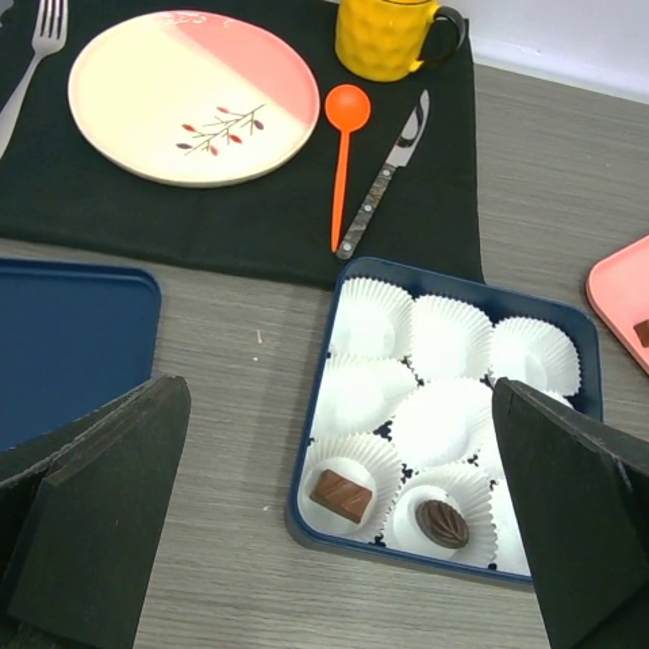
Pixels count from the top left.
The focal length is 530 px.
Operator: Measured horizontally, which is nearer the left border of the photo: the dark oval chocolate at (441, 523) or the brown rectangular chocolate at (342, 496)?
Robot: the brown rectangular chocolate
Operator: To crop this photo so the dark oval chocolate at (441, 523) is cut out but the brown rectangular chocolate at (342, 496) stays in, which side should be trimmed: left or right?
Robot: right
